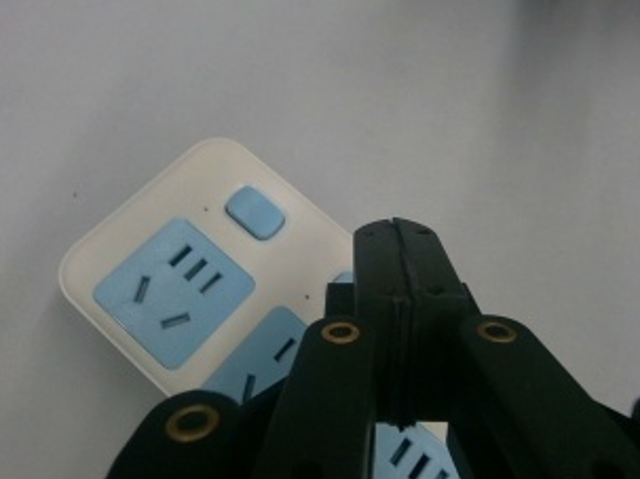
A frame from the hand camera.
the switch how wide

0.012 metres.

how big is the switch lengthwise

0.019 metres.

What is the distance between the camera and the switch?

0.145 metres.

